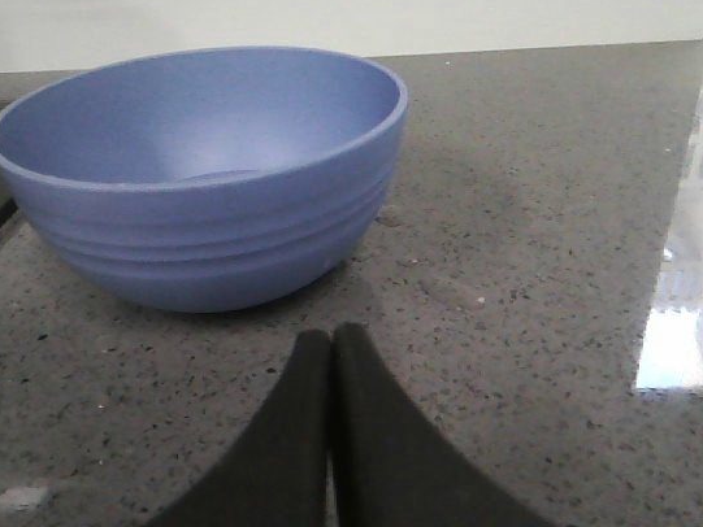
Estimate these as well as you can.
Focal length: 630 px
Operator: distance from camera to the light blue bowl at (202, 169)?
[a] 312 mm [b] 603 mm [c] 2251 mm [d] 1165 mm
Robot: [a]
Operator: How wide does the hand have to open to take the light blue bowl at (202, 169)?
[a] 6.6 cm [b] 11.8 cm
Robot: [b]
